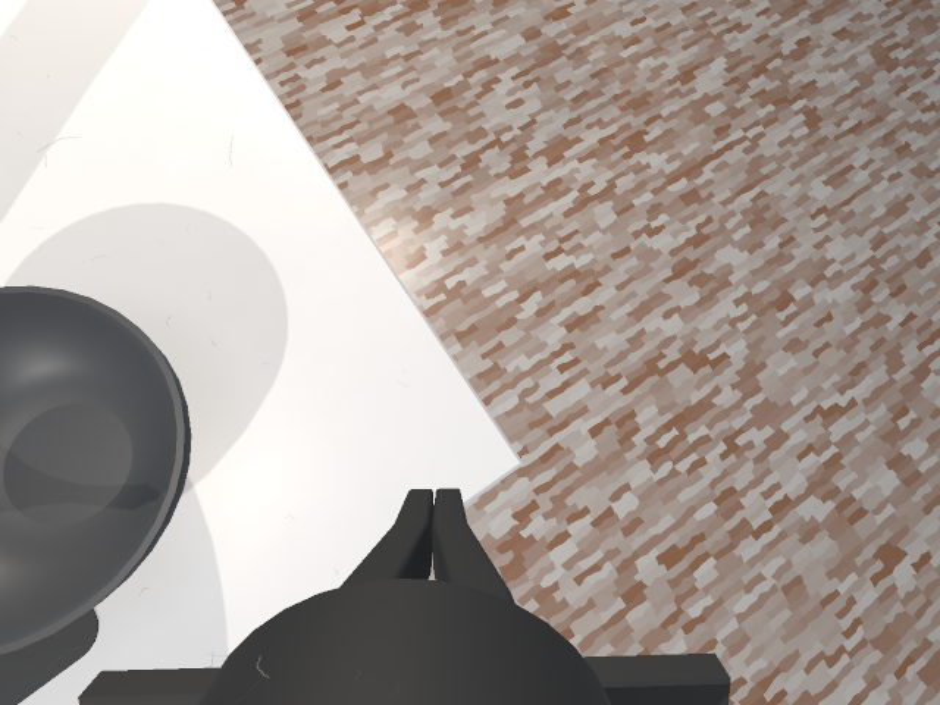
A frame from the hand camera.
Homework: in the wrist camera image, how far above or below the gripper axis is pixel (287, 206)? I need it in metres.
0.105 meters up
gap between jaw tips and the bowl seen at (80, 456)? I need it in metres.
0.209 meters
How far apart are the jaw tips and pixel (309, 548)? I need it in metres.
0.135 meters
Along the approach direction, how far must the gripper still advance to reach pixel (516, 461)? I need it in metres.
0.119 meters
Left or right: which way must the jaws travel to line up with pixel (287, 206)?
left
